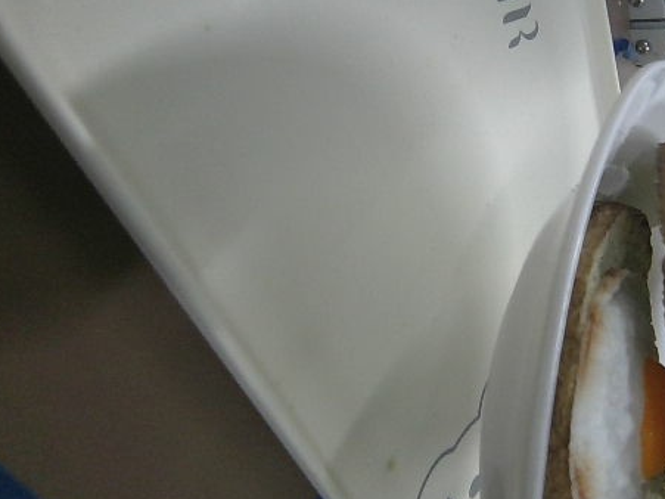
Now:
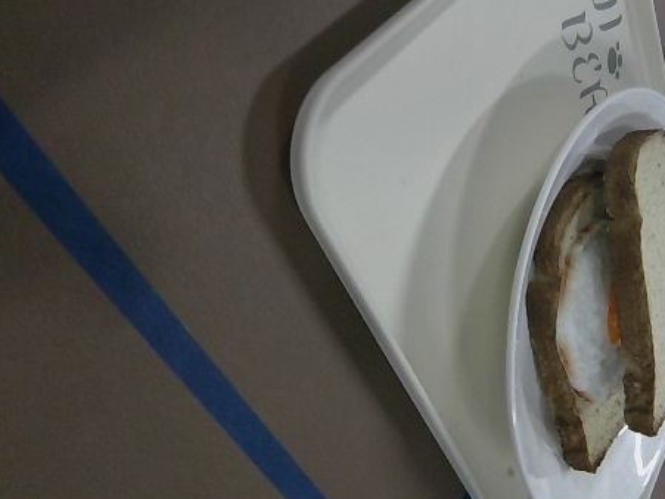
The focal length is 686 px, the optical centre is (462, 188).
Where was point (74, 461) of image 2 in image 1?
out of view
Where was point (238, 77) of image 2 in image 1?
out of view
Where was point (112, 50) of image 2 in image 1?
out of view
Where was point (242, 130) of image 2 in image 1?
out of view
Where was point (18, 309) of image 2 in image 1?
out of view
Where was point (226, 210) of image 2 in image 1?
out of view
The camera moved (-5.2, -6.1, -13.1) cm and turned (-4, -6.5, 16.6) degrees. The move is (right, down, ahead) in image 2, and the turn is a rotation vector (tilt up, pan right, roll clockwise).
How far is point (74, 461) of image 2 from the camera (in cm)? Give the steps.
In image 1: out of view, so can't triangulate
Estimated depth ≈ 16.8 cm
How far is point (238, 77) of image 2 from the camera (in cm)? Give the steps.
In image 1: out of view, so can't triangulate
Estimated depth ≈ 20.7 cm
